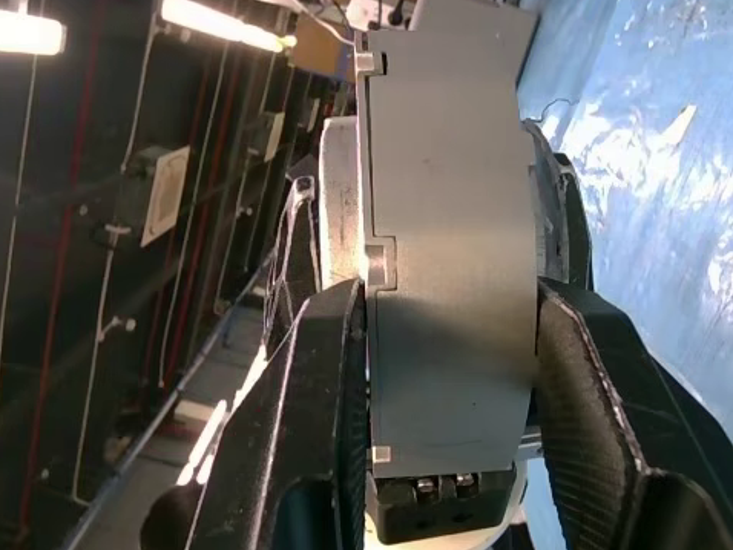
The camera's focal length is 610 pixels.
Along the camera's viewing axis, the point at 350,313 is 8.1 cm out.
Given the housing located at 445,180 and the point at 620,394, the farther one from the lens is the housing located at 445,180.
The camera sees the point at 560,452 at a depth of 7.8 cm.
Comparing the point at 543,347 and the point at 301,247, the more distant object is the point at 301,247.
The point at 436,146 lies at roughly 9.6 cm from the camera.
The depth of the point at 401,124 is 9.7 cm.
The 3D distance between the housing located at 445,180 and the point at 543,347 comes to 3.0 cm.
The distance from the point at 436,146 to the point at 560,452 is 4.9 cm.
